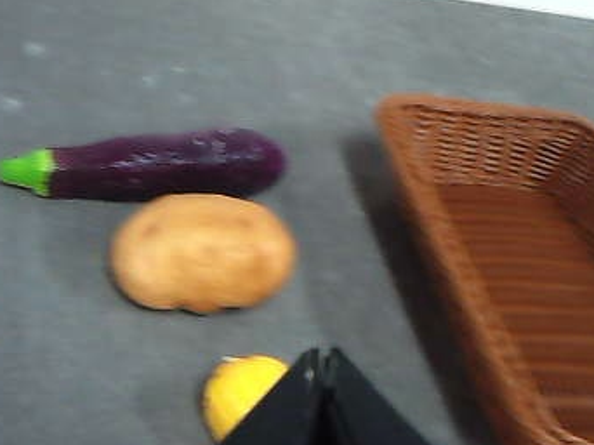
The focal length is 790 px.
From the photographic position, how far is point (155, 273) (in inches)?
15.48

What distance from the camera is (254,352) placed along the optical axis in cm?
41.6

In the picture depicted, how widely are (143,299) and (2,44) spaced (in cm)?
26.2

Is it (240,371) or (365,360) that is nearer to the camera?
(240,371)

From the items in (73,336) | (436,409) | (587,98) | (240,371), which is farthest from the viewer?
(587,98)

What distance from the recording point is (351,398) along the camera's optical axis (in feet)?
0.358

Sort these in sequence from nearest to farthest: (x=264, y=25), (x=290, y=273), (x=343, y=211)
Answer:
(x=290, y=273), (x=343, y=211), (x=264, y=25)

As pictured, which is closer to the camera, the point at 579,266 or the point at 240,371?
the point at 240,371

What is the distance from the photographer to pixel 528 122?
22.55 inches

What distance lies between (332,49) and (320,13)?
0.068 metres

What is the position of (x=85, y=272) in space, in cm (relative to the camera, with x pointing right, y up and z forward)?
(-11.2, -2.6, 42.5)

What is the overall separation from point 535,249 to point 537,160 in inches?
3.18

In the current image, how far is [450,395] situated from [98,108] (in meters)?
0.297

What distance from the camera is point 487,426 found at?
421mm

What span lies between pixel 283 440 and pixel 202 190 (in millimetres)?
392

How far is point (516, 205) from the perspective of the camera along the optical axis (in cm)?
58.2

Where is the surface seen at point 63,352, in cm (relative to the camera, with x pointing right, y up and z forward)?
(-11.2, -6.2, 38.4)

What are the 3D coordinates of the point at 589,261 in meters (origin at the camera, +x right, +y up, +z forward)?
(0.207, -0.028, 0.553)

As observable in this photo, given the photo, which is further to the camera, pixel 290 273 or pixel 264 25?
pixel 264 25

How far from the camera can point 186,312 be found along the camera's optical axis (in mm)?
424

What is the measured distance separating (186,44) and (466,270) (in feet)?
1.077

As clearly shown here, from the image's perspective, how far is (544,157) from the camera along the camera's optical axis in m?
0.592

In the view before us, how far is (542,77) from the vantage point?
2.560 feet
